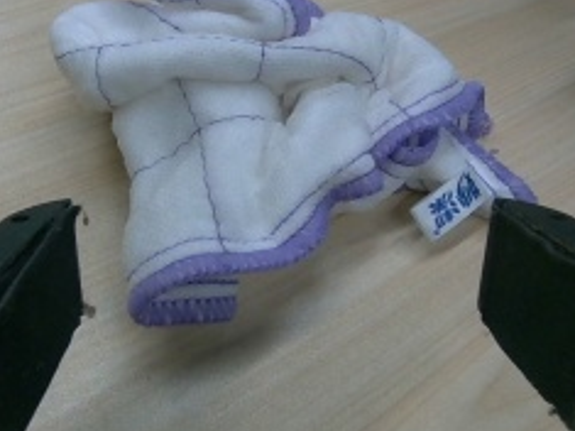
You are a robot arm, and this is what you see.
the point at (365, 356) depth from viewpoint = 14.9 cm
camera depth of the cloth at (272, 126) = 14.1 cm
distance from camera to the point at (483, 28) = 26.2 cm
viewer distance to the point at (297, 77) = 14.6 cm
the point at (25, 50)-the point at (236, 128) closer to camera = the point at (236, 128)
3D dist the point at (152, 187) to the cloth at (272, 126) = 3.5 cm
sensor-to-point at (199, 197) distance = 12.8 cm
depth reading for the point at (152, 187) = 13.2 cm
